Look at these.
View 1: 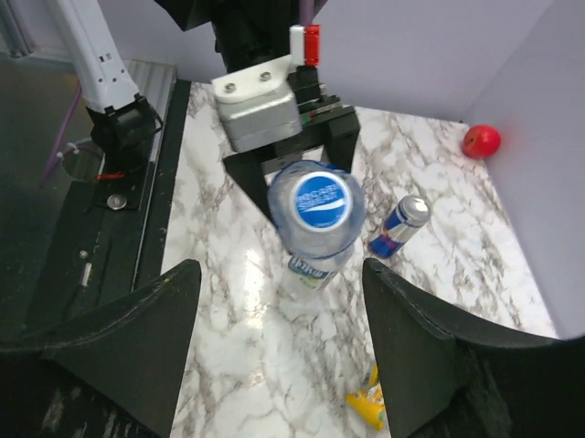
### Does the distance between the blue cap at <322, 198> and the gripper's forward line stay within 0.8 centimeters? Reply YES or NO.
NO

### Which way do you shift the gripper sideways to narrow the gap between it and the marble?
Left

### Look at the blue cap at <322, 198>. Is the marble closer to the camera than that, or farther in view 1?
Farther

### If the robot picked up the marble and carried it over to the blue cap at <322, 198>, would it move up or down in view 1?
Up

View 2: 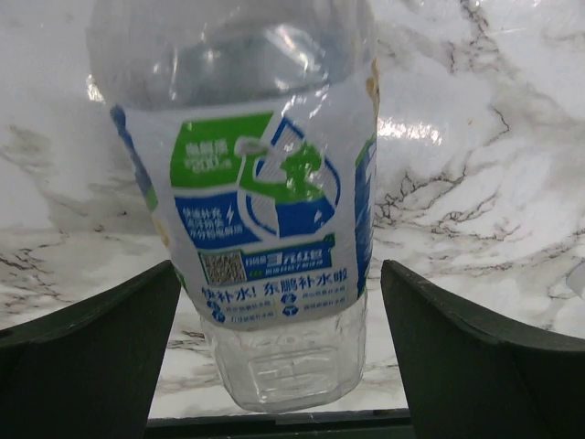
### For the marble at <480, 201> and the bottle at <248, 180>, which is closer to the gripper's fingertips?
The bottle

